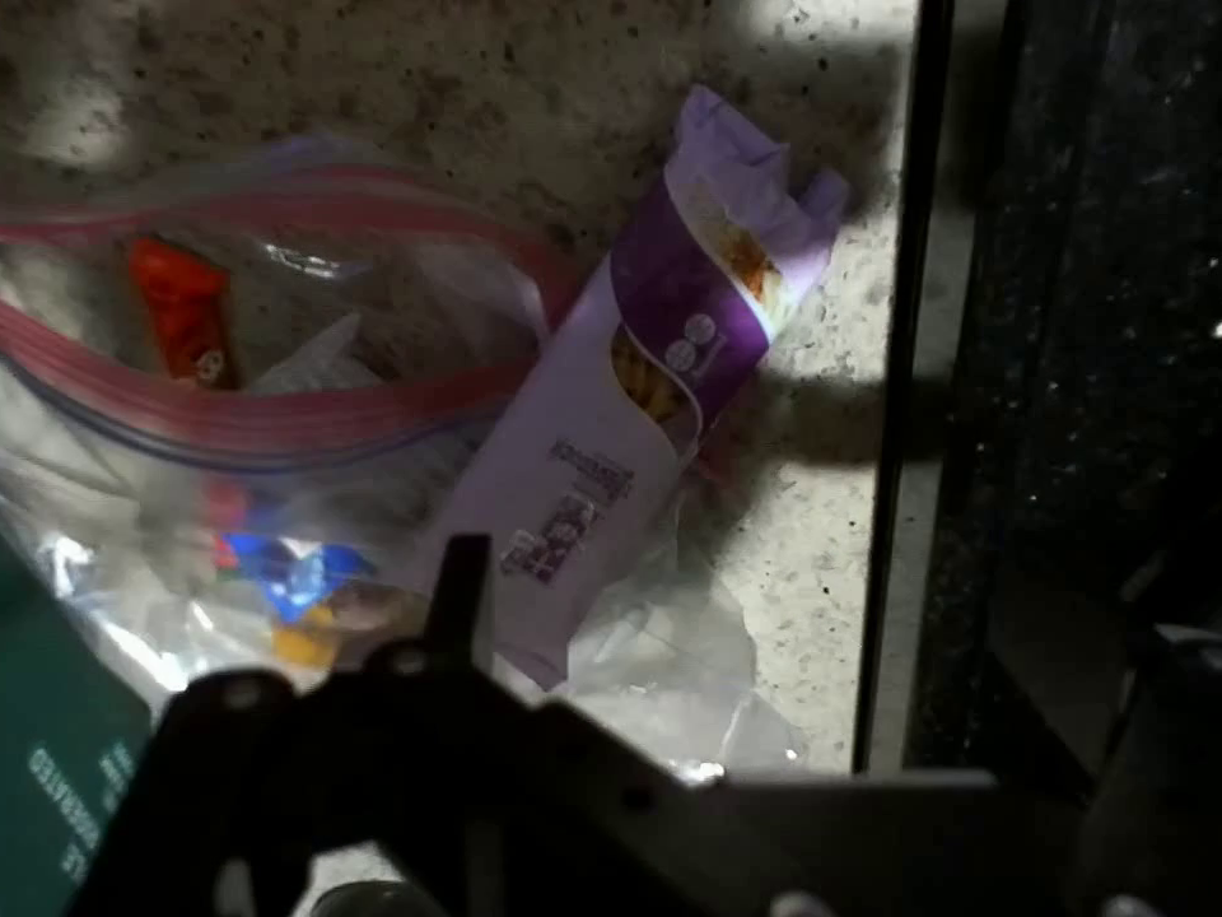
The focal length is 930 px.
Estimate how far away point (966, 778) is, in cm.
9.8
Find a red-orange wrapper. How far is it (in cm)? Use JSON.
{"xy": [181, 307], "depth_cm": 27.0}
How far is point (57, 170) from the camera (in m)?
0.25
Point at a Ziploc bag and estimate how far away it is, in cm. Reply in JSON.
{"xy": [213, 427], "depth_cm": 28.7}
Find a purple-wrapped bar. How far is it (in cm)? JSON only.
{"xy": [593, 446], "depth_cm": 23.8}
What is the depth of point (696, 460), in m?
0.30
